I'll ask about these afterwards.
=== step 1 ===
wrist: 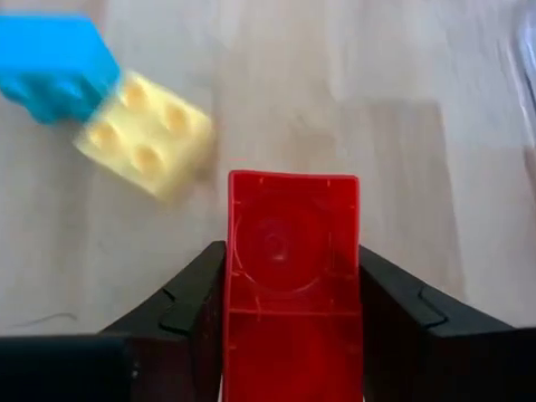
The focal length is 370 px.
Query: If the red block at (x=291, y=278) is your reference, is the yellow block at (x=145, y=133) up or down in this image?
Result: up
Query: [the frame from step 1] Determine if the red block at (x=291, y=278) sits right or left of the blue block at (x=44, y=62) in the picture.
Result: right
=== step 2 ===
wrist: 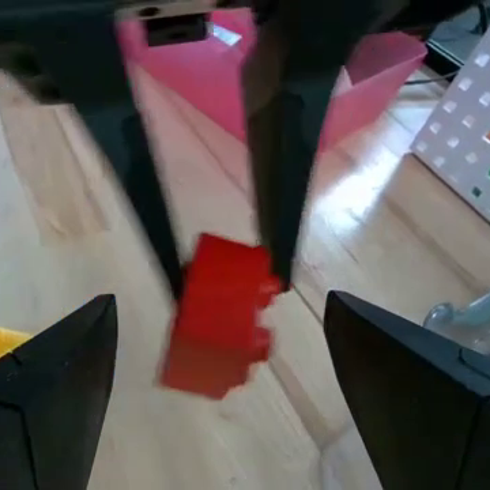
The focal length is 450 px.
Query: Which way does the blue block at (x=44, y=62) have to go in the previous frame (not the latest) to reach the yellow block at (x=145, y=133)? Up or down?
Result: down
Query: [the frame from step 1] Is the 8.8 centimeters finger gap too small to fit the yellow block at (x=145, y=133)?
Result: no
